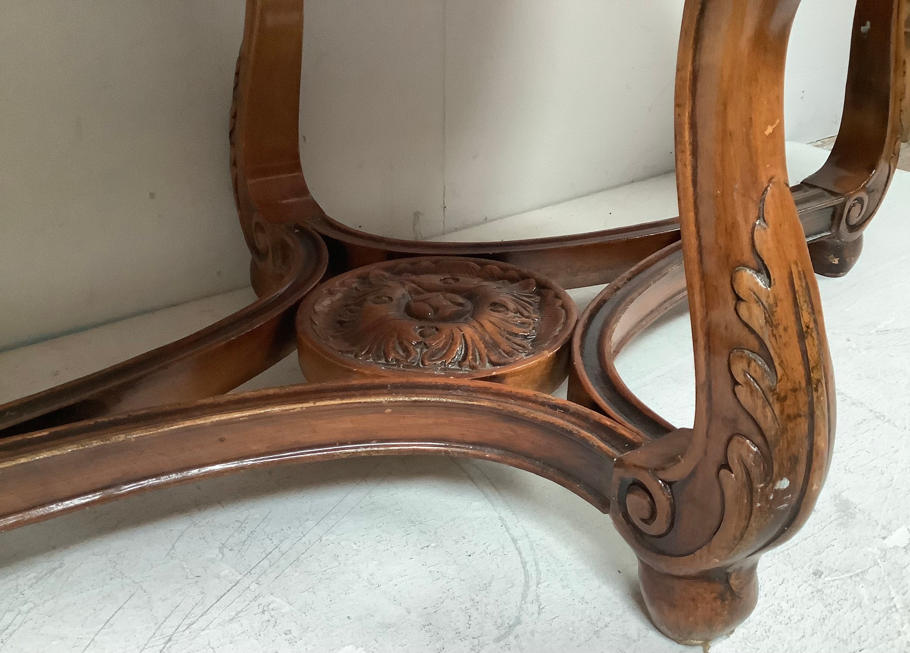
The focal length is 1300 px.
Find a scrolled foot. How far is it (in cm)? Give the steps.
Position in the image: (699, 601)
Edges: (645, 604), (757, 597)
Size in the image = sqrt((757 - 645)**2 + (604 - 597)**2) = 112 px
True size ~ 6.9 cm
Distance = focal length * true size / size in the image = 1300 * 6.9 / 112 = 80.1 cm
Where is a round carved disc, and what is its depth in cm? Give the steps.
Position in the image: (439, 322)
Edges: (297, 322), (572, 325)
Size in the image = sqrt((572 - 297)**2 + (325 - 322)**2) = 275 px
True size ~ 21.1 cm
Distance = focal length * true size / size in the image = 1300 * 21.1 / 275 = 99.7 cm
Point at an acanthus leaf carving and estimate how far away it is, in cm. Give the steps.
Position in the image: (772, 410)
Edges: (690, 568), (791, 200)
Size in the image = sqrt((791 - 690)**2 + (568 - 200)**2) = 382 px
True size ~ 20.8 cm
Distance = focal length * true size / size in the image = 1300 * 20.8 / 382 = 70.8 cm
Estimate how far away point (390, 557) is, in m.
0.87
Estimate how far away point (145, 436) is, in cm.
81.6
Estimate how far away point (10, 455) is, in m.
0.79
